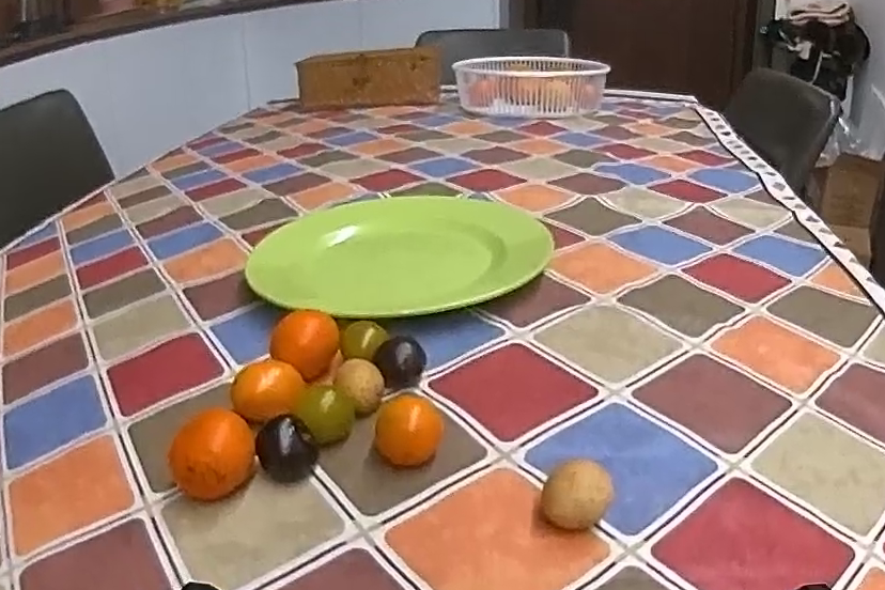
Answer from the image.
The white basket at (506,86) stays where it is. Does the orange at (215,444) need to be moved left or right to reach it?
Answer:
right
To get the green plate at (404,254) over to the small round tan fruit at (577,496), would it have to go right or left in the image?
Answer:
right
In the displayed image, does the small round tan fruit at (577,496) lie down or up relative to the green plate at (404,254)?
Answer:
down
